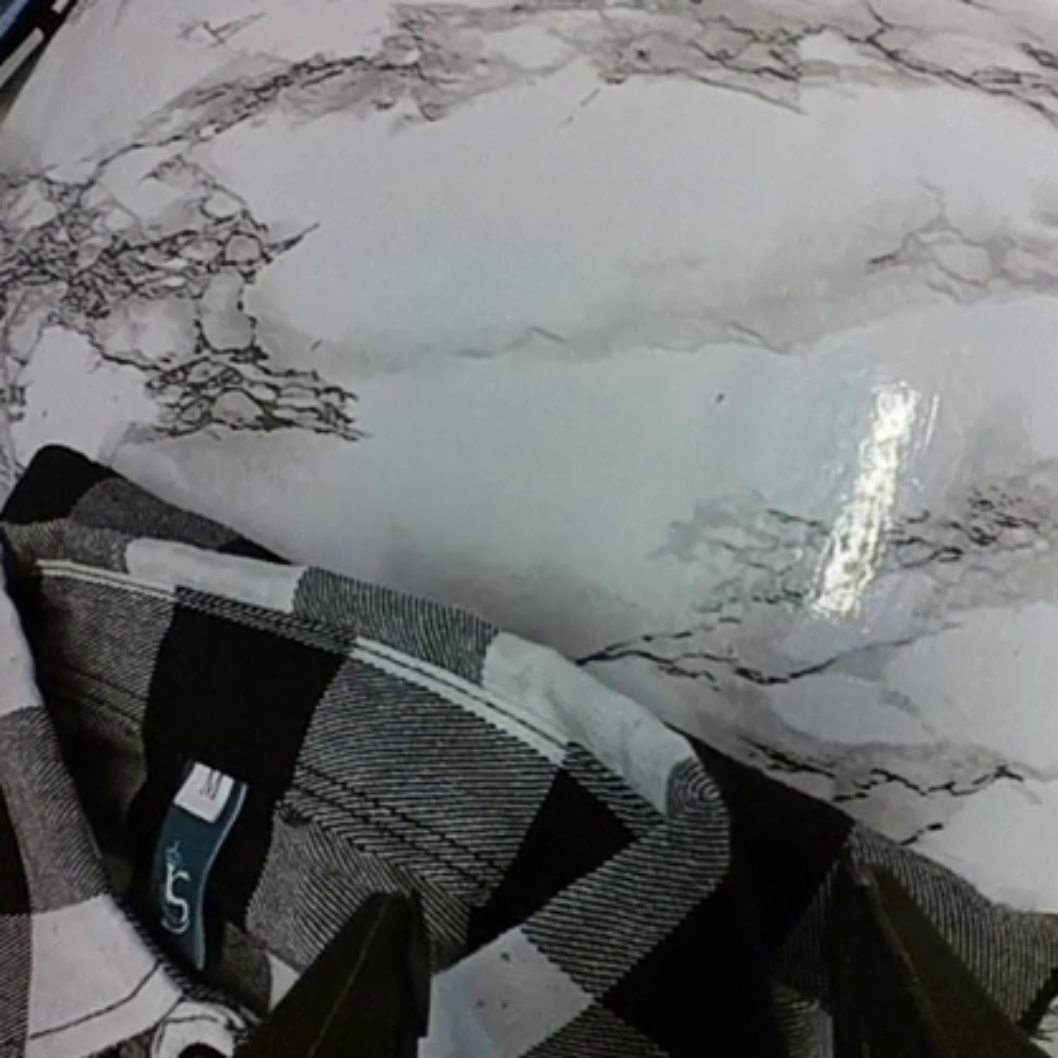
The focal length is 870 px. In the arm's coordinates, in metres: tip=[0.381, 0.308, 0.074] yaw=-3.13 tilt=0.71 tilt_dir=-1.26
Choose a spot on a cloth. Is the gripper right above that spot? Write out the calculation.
Cloth: at (626, 892)
Spot straight below the gripper: (624, 913)
Gap right in the image ≈ 0.000 m
Gap up in the image ≈ 0.003 m
Image right, in the arm's axes = (cos(yaw), sin(yaw)) = (cos(-3.13), sin(-3.13)) = (-1.000, -0.012)
Image up, in the arm's axes = (-sin(yaw), cos(yaw)) = (0.012, -1.000)
Move = gap right * image right + gap up * image up = 0.000 * (-1.000, -0.012) + 0.003 * (0.012, -1.000) = (0.000, -0.003) m
Goal = tip + move = (0.381, 0.308) + (0.000, -0.003) = (0.381, 0.305) m
Distance to move = sqrt(0.000^2 + (-0.003)^2) = 0.003 m
Lined up (within 0.02 m)? 0.003 < 0.02, so yes
